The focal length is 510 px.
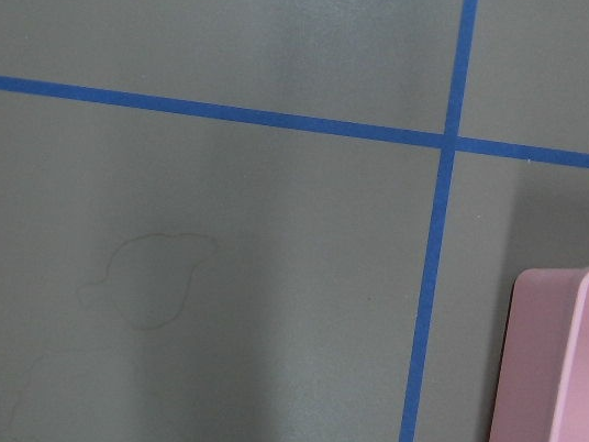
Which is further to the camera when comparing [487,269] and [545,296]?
[487,269]

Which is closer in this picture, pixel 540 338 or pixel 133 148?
pixel 540 338

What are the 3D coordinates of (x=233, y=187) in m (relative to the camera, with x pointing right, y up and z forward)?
(-0.043, 0.024, 0.361)

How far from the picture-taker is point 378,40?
36.0 centimetres

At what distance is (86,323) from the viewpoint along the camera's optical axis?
1.190 ft

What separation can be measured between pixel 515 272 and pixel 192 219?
0.230 m

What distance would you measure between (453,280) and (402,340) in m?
0.055

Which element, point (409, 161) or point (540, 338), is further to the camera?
point (409, 161)

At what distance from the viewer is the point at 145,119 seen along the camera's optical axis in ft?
1.192

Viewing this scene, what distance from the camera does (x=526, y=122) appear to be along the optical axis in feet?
1.169

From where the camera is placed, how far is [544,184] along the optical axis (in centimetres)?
35.5

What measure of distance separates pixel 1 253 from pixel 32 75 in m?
0.130

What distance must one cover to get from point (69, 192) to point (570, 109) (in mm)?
358

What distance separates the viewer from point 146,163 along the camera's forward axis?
36.3cm

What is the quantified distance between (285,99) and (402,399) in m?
0.227

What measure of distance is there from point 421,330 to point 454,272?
47 mm

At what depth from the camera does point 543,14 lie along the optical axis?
357 mm

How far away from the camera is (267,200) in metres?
0.360

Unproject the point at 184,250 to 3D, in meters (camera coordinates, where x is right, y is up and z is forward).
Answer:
(-0.079, -0.021, 0.361)

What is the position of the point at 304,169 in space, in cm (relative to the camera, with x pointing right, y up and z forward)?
(0.7, 3.6, 36.0)

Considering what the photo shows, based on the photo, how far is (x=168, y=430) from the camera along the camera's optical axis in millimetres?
361
